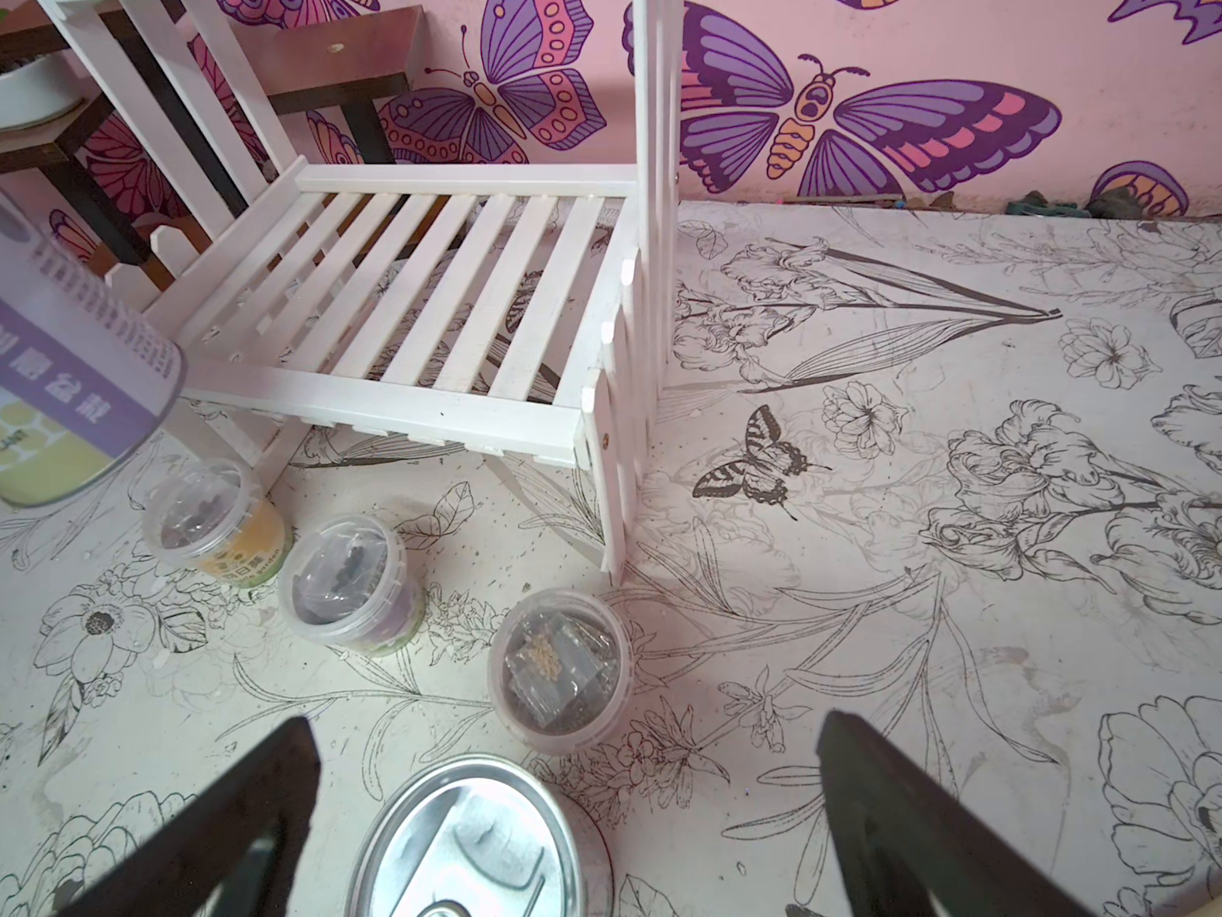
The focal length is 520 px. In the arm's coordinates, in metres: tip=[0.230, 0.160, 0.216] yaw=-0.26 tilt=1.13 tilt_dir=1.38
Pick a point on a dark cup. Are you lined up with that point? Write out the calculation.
Dark cup: pixel (350, 580)
Where the gripper would land if lowered vertically: (635, 838)
Gap right in the image ≈ -0.149 m
Gap up in the image ≈ 0.107 m
Image right, in the arm's axes = (cos(yaw), sin(yaw)) = (cos(-0.26), sin(-0.26)) = (0.966, -0.257)
Image up, in the arm's axes = (-sin(yaw), cos(yaw)) = (0.257, 0.966)
Move = gap right * image right + gap up * image up = -0.149 * (0.966, -0.257) + 0.107 * (0.257, 0.966) = (-0.116, 0.142) m
Target = tip + move = (0.230, 0.160) + (-0.116, 0.142) = (0.114, 0.302) m
Length of the move = sqrt((-0.116)^2 + 0.142^2) = 0.183 m
Lined up (within 0.02 m)? 0.183 >= 0.02, so no
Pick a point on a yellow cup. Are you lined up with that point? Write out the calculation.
Yellow cup: pixel (213, 520)
Where the gripper would land if lowered vertically: (635, 838)
Gap right in the image ≈ -0.255 m
Gap up in the image ≈ 0.152 m
Image right, in the arm's axes = (cos(yaw), sin(yaw)) = (cos(-0.26), sin(-0.26)) = (0.966, -0.257)
Image up, in the arm's axes = (-sin(yaw), cos(yaw)) = (0.257, 0.966)
Move = gap right * image right + gap up * image up = -0.255 * (0.966, -0.257) + 0.152 * (0.257, 0.966) = (-0.207, 0.212) m
Target = tip + move = (0.230, 0.160) + (-0.207, 0.212) = (0.023, 0.372) m
Length of the move = sqrt((-0.207)^2 + 0.212^2) = 0.296 m
Lined up (within 0.02 m)? 0.296 >= 0.02, so no
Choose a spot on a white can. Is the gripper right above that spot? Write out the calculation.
White can: pixel (25, 314)
Where the gripper would land if lowered vertically: (635, 838)
Gap right in the image ≈ -0.157 m
Gap up in the image ≈ 0.102 m
Image right, in the arm's axes = (cos(yaw), sin(yaw)) = (cos(-0.26), sin(-0.26)) = (0.966, -0.257)
Image up, in the arm's axes = (-sin(yaw), cos(yaw)) = (0.257, 0.966)
Move = gap right * image right + gap up * image up = -0.157 * (0.966, -0.257) + 0.102 * (0.257, 0.966) = (-0.125, 0.139) m
Target = tip + move = (0.230, 0.160) + (-0.125, 0.139) = (0.105, 0.299) m
Length of the move = sqrt((-0.125)^2 + 0.139^2) = 0.187 m
Lined up (within 0.02 m)? 0.187 >= 0.02, so no
